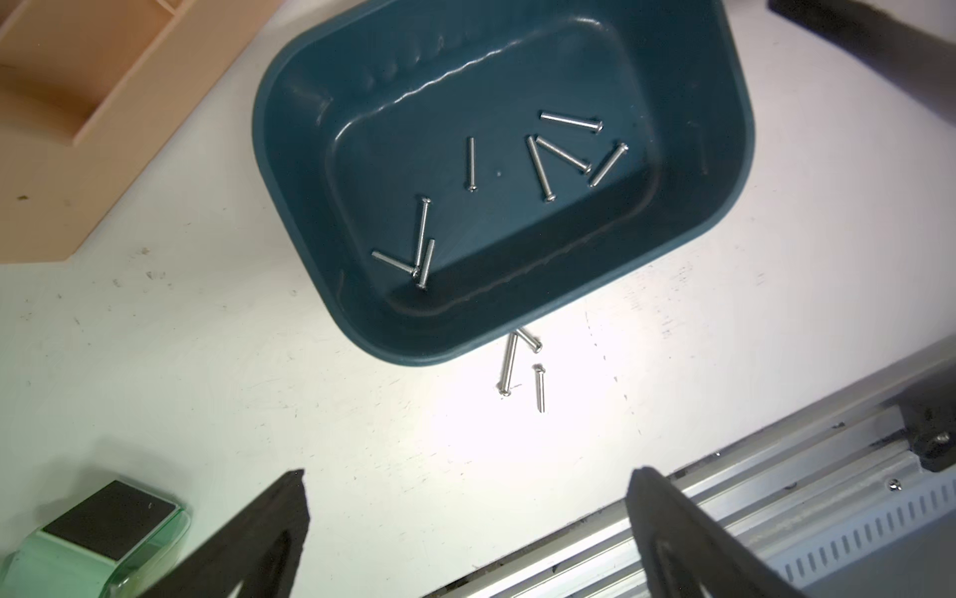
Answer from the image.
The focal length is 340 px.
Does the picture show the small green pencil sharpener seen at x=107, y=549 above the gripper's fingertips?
No.

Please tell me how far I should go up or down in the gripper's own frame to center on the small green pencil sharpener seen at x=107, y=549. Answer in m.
Move the gripper 0.124 m down.

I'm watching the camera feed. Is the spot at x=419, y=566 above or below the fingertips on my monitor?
The spot at x=419, y=566 appears below the fingertips in the photo.

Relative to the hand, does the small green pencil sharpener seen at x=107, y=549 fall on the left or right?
My answer: left.

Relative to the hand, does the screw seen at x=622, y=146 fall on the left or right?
My answer: right.

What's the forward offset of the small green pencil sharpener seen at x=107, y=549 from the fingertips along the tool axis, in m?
Approximately 0.049 m.

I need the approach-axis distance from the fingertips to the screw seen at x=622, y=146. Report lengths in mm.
Close to 190 mm.

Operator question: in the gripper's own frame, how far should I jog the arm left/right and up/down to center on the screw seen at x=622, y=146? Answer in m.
Move the gripper 0.105 m right and 0.069 m up.

